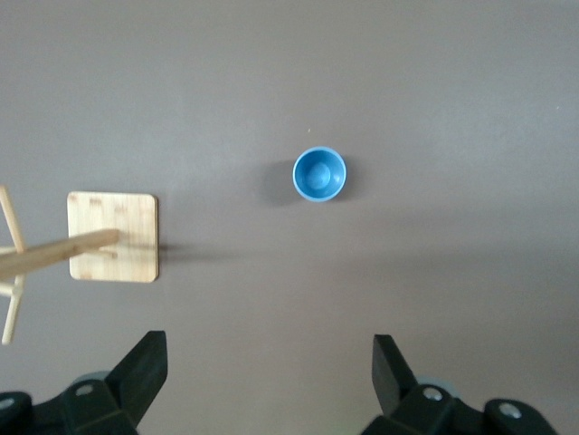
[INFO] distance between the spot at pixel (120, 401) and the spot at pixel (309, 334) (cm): 56.3
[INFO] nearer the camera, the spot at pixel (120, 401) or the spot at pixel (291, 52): spot at pixel (120, 401)
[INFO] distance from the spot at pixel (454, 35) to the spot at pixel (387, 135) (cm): 20.0
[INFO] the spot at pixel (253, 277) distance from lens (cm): 64.1
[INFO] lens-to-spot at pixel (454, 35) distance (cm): 59.2
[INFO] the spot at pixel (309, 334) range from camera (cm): 64.9
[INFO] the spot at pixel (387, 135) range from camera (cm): 61.1
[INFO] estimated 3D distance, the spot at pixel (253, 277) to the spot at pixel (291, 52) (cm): 40.1
